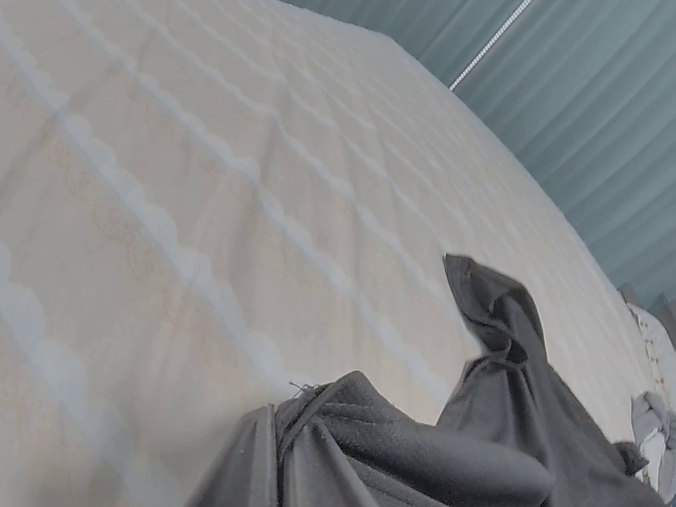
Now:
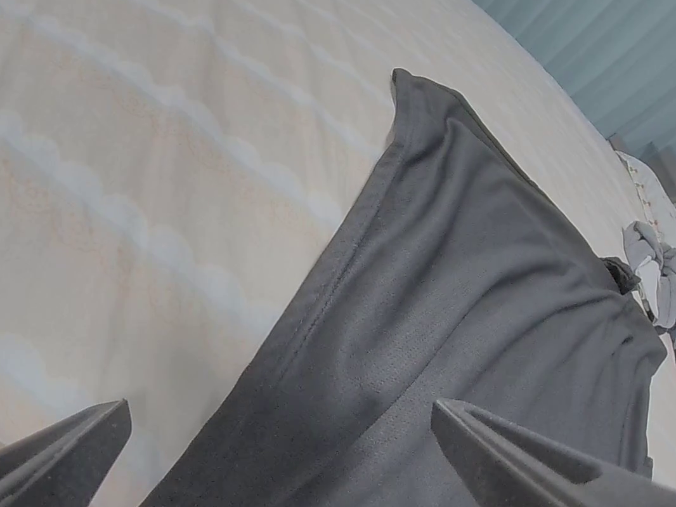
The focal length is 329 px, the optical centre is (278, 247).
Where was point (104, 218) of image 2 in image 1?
[83, 431]
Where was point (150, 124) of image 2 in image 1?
[162, 303]
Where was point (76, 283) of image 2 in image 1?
out of view
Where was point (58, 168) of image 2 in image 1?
[38, 345]
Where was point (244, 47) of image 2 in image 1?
[288, 205]
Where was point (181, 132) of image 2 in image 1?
[197, 322]
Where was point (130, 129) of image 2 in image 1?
[136, 307]
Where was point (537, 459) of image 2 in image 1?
on the gripper
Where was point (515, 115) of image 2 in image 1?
[544, 285]
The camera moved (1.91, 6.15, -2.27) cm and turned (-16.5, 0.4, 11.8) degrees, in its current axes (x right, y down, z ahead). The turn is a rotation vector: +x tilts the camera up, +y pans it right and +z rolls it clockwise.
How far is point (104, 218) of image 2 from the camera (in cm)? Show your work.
Match in image 1: (83, 431)
Lens distortion: too large to triangulate
Depth by eye ≈ 13.8 cm
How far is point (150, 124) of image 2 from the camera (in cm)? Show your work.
Match in image 1: (162, 303)
Lens distortion: too large to triangulate
Depth by eye ≈ 16.7 cm
